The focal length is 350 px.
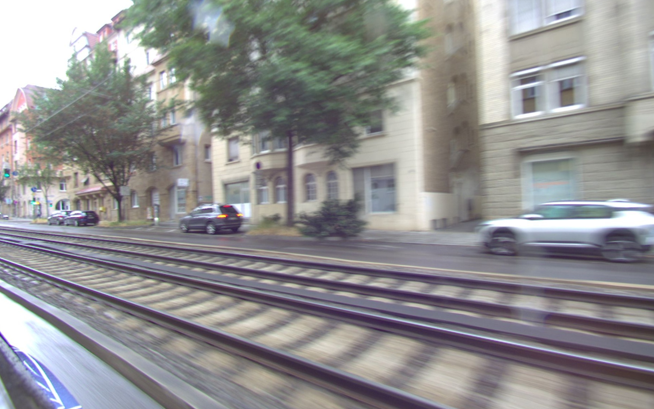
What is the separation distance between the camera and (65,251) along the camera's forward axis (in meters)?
12.6

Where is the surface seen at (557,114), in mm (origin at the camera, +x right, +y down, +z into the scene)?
(8826, -3342, 13469)

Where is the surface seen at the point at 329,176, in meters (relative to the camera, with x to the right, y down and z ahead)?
(0.16, -1.60, 20.44)

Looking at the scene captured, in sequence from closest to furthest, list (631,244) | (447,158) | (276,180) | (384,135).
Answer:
(631,244)
(384,135)
(447,158)
(276,180)

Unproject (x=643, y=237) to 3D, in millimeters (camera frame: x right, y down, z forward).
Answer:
(7658, 783, 8540)

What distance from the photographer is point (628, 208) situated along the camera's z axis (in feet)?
29.0

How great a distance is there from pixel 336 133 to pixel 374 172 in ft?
21.3

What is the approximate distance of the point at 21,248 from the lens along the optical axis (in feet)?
46.4

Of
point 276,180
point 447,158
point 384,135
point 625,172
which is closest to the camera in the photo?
point 625,172

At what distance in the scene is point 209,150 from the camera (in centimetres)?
3006

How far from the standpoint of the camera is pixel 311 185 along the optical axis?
879 inches

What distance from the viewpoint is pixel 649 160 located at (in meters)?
12.0

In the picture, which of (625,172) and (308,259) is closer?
(308,259)

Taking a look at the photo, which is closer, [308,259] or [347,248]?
[308,259]

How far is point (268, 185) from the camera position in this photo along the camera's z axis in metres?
23.0

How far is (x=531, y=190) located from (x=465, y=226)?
637cm

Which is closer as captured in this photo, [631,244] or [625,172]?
[631,244]

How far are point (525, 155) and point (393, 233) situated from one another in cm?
639

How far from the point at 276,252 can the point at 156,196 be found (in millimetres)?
26535

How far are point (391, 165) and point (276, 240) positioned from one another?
23.0 feet

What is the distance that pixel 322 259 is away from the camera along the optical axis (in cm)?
946

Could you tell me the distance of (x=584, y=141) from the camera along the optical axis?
13.0m

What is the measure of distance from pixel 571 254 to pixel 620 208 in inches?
71.4
